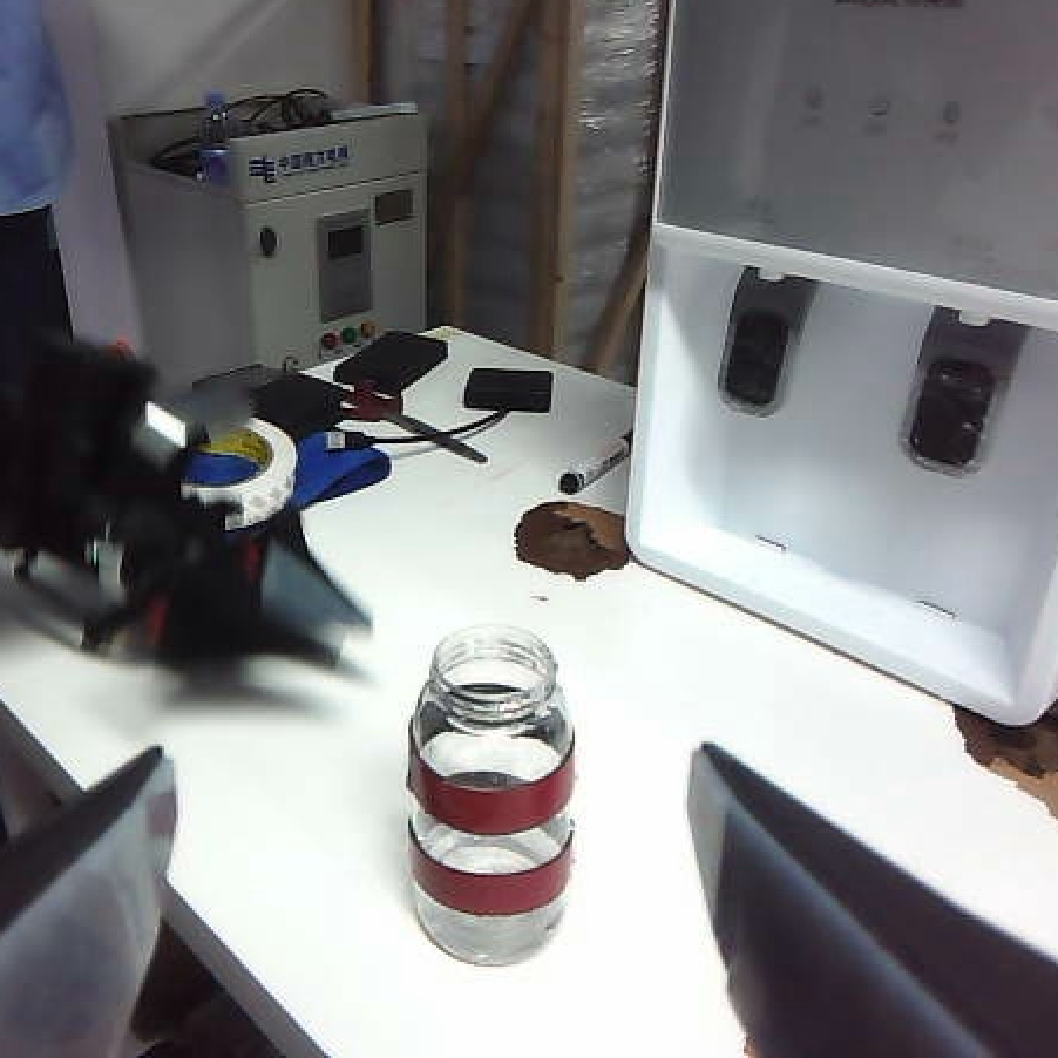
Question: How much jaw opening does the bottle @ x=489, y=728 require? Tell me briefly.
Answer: 2.3 inches, roughly.

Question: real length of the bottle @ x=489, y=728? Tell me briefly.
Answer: Roughly 5.3 inches at its longest.

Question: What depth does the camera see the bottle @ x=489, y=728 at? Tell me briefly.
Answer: About 15.2 inches.

